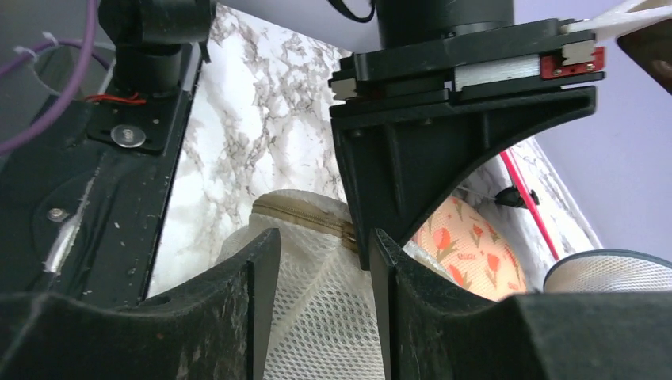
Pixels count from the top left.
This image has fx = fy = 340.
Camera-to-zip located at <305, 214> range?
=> about 0.186 metres
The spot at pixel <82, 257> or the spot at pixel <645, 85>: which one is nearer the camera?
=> the spot at pixel <82, 257>
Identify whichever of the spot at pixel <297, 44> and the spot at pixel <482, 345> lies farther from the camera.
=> the spot at pixel <297, 44>
